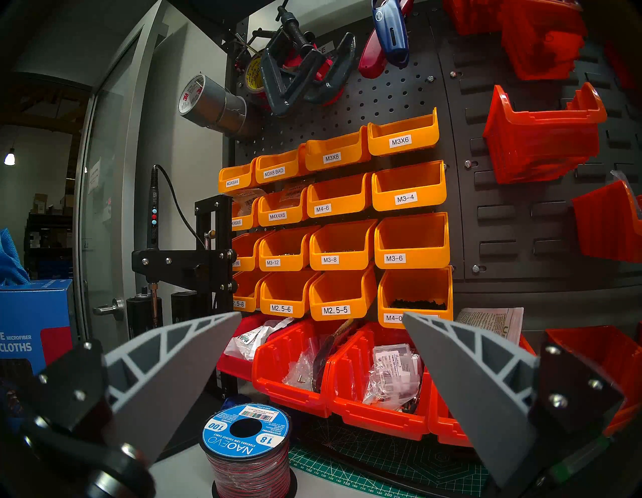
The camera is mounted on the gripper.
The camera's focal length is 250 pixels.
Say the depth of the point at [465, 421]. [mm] Roughly 68 millimeters from the viewpoint.
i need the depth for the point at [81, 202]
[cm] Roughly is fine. I'd say 123 centimeters.
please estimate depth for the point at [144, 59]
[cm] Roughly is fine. 84 centimeters or so.
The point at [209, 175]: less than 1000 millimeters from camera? Yes.
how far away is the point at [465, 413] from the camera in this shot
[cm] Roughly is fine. Somewhere near 7 centimeters.
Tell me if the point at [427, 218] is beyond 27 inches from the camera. No.
